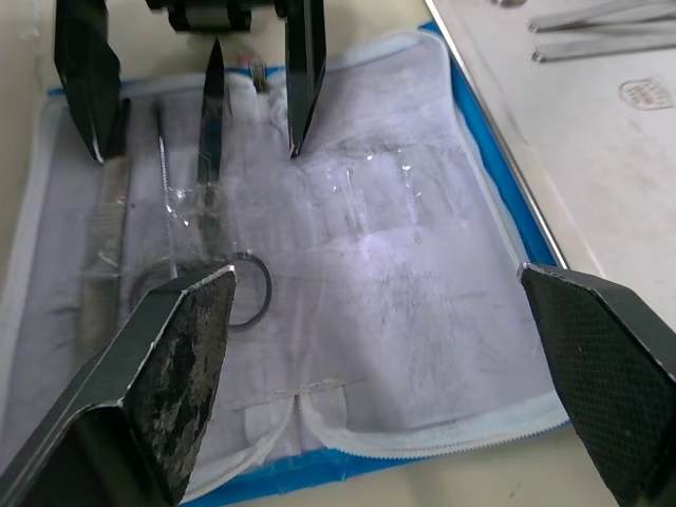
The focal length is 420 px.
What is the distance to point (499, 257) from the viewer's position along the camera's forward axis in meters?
0.153

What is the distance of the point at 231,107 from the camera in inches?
7.10

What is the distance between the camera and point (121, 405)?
0.054 metres

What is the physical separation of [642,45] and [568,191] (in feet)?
0.409

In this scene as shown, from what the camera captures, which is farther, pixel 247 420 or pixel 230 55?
pixel 230 55

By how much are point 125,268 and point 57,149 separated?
0.229 feet

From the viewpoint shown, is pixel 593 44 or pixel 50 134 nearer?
pixel 50 134

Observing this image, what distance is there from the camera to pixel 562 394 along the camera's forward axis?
0.278ft

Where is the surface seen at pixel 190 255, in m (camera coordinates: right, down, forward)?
(-0.053, 0.001, 0.148)

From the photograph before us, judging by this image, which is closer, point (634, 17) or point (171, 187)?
point (171, 187)

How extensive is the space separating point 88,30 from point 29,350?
0.398ft

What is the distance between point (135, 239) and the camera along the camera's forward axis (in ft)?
0.484

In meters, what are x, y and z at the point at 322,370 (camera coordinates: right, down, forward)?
(-0.005, 0.038, 0.132)

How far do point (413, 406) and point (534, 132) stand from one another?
0.444ft

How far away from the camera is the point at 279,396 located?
5.04 inches

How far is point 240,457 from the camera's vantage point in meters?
0.119

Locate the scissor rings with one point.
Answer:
(246, 297)

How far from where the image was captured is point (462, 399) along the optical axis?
0.129m
